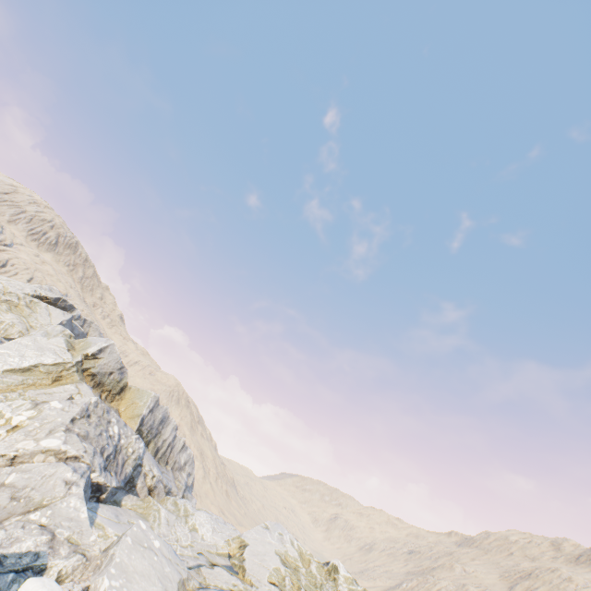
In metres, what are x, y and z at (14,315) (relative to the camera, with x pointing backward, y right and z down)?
(-26.97, -25.66, 1.81)

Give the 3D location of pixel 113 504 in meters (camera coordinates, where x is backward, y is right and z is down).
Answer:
(-17.75, -10.96, 12.56)

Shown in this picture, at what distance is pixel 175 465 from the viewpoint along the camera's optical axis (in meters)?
30.2

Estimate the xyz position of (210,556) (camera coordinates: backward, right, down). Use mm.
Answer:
(-14398, -4162, 12711)

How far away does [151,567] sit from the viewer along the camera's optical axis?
30.9 feet

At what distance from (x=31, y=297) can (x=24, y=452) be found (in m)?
24.6

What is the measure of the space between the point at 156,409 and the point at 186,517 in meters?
12.1

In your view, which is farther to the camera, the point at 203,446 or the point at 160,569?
the point at 203,446

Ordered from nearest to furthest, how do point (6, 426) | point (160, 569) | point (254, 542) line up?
1. point (160, 569)
2. point (6, 426)
3. point (254, 542)

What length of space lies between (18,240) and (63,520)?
278 feet

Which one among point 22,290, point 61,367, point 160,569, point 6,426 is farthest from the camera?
point 22,290

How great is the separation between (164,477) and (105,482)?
9733 mm

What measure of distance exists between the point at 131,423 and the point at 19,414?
11352 mm

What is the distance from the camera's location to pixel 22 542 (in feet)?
30.2

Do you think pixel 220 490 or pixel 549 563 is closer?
pixel 220 490

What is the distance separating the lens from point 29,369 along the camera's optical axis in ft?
70.3

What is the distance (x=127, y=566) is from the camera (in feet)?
29.7

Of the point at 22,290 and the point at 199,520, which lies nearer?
the point at 199,520

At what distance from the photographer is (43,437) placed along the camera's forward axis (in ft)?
45.6

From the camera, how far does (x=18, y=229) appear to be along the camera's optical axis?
76.8 metres

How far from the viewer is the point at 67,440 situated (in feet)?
46.5

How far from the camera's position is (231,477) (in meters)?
76.5

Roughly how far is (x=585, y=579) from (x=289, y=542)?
85375 mm
